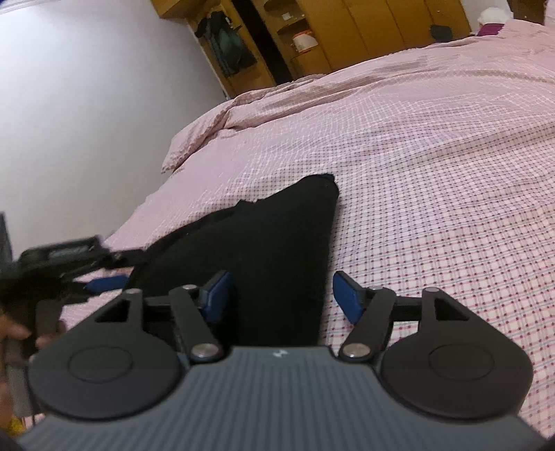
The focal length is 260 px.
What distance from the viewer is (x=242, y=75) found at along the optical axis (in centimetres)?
281.0

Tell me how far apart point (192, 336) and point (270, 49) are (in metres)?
3.381

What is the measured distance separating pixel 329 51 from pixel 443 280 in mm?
2695

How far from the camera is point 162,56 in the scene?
216.3cm

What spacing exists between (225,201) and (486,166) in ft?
1.190

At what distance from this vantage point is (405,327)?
121 mm

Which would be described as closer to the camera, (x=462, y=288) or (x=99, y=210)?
(x=462, y=288)

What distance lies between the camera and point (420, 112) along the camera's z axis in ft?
1.182

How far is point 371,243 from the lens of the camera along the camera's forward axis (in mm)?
206

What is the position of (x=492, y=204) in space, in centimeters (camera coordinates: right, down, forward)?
(18.0, -1.1, 16.6)

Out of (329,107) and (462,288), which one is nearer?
(462,288)

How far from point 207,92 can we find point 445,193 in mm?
3215

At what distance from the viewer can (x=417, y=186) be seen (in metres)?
0.235

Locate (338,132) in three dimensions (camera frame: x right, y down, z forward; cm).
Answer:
(10.2, -15.4, 44.6)

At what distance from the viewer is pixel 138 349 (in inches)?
2.00

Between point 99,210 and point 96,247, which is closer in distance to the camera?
point 96,247

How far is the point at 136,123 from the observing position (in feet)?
6.041

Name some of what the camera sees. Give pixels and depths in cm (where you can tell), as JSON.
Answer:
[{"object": "black garment", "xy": [263, 256]}, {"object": "pale lidded pot", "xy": [304, 39], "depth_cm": 226.1}]
